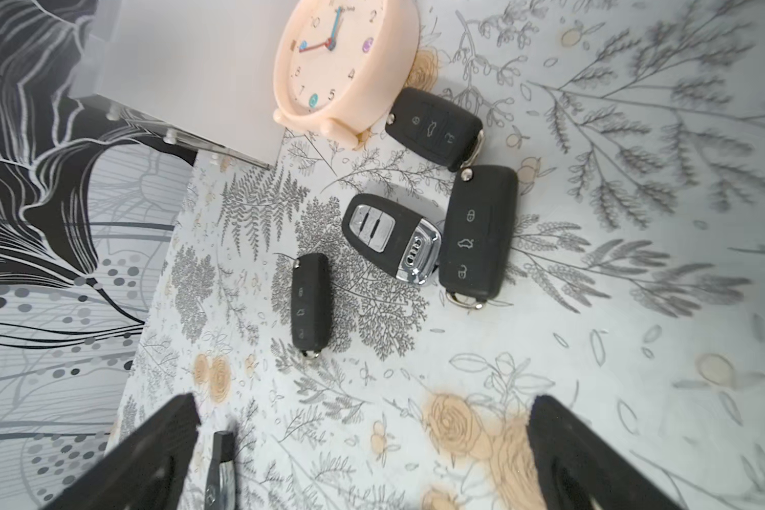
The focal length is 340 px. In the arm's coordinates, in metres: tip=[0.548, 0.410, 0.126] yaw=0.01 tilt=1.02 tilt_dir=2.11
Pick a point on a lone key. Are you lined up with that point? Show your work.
Lone key: pixel (310, 302)
Where the gripper would land, going straight down: (495, 391)
Error right in the image ~ -0.117 m
Error up in the image ~ 0.048 m
Image right, in the arm's axes = (cos(yaw), sin(yaw)) = (cos(0.01), sin(0.01)) = (1.000, 0.010)
Image up, in the arm's axes = (-sin(yaw), cos(yaw)) = (-0.010, 1.000)
Move = error right * image right + error up * image up = -0.117 * (1.000, 0.010) + 0.048 * (-0.010, 1.000) = (-0.117, 0.047) m
Target = tip + move = (0.548, 0.410) + (-0.117, 0.047) = (0.431, 0.457) m
Distance to move = sqrt((-0.117)**2 + 0.047**2) = 0.126 m
Lined up (within 0.02 m)? 0.126 >= 0.02, so no
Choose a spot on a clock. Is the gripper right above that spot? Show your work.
Clock: pixel (337, 44)
Where the gripper would land, going straight down: (495, 391)
Error right in the image ~ -0.077 m
Error up in the image ~ 0.223 m
Image right, in the arm's axes = (cos(yaw), sin(yaw)) = (cos(0.01), sin(0.01)) = (1.000, 0.010)
Image up, in the arm's axes = (-sin(yaw), cos(yaw)) = (-0.010, 1.000)
Move = error right * image right + error up * image up = -0.077 * (1.000, 0.010) + 0.223 * (-0.010, 1.000) = (-0.079, 0.222) m
Target = tip + move = (0.548, 0.410) + (-0.079, 0.222) = (0.469, 0.632) m
Distance to move = sqrt((-0.079)**2 + 0.222**2) = 0.236 m
Lined up (within 0.02 m)? 0.236 >= 0.02, so no
